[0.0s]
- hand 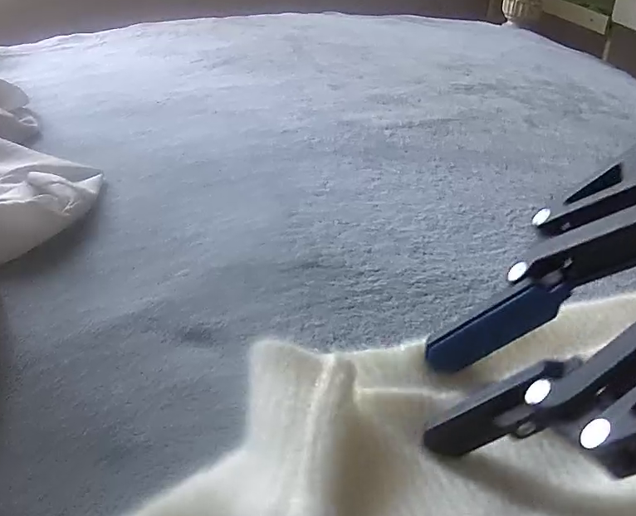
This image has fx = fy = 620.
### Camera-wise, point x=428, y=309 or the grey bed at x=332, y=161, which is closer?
Point x=428, y=309.

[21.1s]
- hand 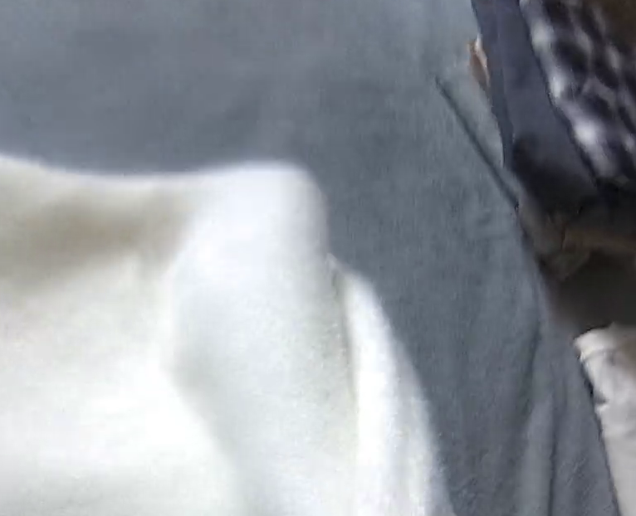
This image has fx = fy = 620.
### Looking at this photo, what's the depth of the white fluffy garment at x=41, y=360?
Approximately 9 in.

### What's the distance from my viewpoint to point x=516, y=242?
Approximately 21 in.

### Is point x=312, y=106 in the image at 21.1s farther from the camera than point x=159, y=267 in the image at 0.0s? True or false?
True.

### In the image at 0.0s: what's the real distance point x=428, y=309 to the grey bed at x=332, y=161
Approximately 7 in.

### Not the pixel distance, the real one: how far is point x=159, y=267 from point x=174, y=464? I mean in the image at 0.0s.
Approximately 5 in.

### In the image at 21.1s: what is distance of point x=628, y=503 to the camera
Approximately 17 in.

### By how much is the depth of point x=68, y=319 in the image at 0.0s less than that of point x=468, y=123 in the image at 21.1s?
12 in.

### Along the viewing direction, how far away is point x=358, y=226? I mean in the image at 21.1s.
Approximately 16 in.

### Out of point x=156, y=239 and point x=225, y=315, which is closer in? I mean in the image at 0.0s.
Point x=225, y=315.

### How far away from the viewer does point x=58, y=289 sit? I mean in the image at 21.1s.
Approximately 9 in.

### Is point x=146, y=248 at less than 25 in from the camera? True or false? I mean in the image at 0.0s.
True.

